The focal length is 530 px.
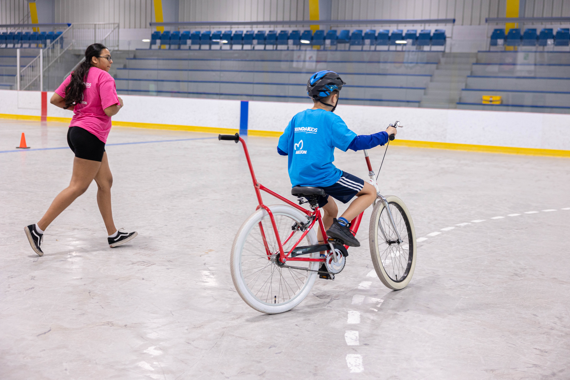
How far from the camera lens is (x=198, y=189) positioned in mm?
6738

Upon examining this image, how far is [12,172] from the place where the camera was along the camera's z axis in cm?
741

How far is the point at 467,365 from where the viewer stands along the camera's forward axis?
7.96 feet

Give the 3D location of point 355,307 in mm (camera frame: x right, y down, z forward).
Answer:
(415, 693, 3119)

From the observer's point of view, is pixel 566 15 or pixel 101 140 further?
pixel 566 15

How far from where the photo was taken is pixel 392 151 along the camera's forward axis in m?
12.4

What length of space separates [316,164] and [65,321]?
1569 mm

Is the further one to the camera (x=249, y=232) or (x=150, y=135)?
(x=150, y=135)

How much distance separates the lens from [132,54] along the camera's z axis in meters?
18.3

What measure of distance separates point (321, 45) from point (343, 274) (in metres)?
13.8

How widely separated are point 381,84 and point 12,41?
18.7 m

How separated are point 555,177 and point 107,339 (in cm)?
833

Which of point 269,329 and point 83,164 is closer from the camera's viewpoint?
point 269,329

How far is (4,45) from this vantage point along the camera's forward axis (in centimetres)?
2442

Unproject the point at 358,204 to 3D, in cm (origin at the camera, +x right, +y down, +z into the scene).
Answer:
(44, 9, 313)

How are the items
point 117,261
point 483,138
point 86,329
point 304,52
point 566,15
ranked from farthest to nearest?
point 566,15
point 304,52
point 483,138
point 117,261
point 86,329

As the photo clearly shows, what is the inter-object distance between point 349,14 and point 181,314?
21.5 m

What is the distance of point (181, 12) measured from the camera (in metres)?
25.2

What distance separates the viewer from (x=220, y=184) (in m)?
7.16

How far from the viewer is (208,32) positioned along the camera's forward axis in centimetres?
2044

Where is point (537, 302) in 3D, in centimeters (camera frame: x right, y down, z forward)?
(155, 69, 325)

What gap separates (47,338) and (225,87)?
563 inches

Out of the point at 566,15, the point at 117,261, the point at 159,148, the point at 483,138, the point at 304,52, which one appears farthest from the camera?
the point at 566,15
